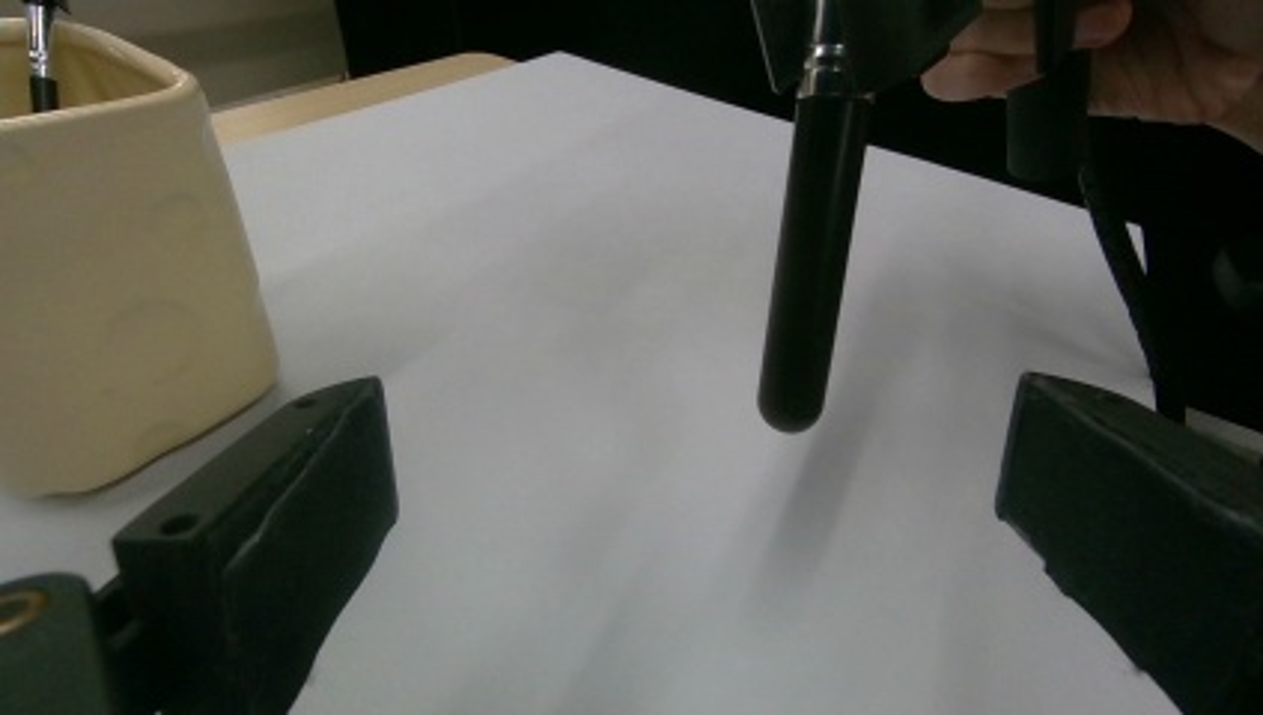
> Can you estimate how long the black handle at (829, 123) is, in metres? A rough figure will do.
close to 0.08 m
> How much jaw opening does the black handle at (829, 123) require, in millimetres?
About 15 mm.
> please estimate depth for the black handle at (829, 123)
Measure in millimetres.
Close to 136 mm.
